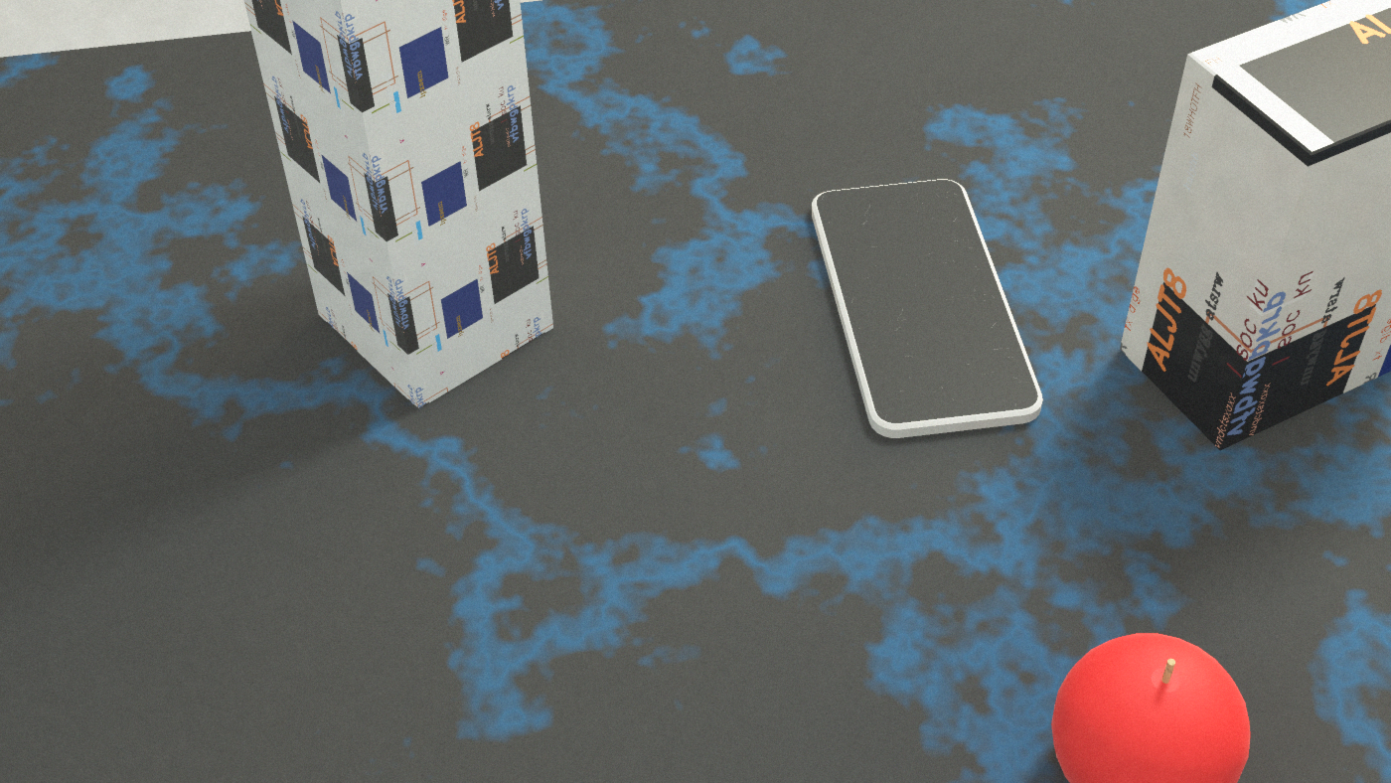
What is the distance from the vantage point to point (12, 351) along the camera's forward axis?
749mm

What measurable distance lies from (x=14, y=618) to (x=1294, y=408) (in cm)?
49.8

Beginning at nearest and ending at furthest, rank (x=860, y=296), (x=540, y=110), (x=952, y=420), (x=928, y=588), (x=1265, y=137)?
(x=1265, y=137)
(x=928, y=588)
(x=952, y=420)
(x=860, y=296)
(x=540, y=110)

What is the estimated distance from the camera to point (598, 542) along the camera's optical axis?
67.5cm

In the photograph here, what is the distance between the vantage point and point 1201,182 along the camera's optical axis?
2.130ft

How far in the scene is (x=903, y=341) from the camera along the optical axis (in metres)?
0.734

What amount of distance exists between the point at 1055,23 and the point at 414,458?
0.409 metres

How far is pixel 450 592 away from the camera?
0.660 metres

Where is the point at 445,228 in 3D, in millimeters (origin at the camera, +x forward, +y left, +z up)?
(672, 94, 62)

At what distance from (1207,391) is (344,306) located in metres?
0.348

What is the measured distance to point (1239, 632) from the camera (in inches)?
25.32

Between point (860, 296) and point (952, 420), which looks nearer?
point (952, 420)

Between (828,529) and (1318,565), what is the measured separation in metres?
0.183

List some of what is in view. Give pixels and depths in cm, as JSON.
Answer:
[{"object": "phone", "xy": [923, 310], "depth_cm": 74.6}]

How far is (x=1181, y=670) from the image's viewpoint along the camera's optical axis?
1.852 ft

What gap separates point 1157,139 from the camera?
833 millimetres

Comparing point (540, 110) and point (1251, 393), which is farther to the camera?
point (540, 110)

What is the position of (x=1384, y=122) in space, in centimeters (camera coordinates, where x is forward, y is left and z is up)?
(60.1, -23.3, 9.1)
